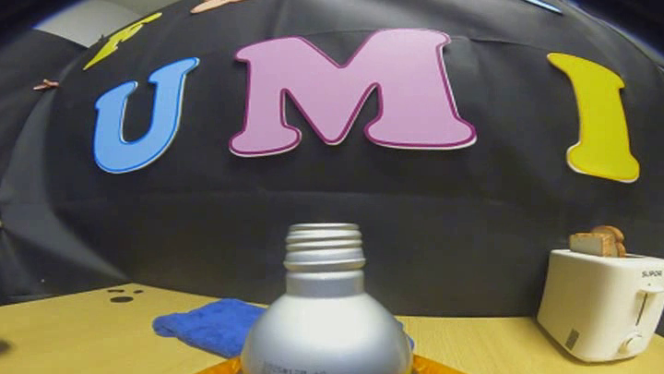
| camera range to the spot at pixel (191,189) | 44.3 cm. |
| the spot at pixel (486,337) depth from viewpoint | 26.4 cm. |
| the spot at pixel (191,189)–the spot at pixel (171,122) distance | 16.2 cm. |
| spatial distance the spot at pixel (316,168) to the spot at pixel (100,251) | 62.8 cm. |
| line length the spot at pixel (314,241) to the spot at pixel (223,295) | 43.5 cm. |
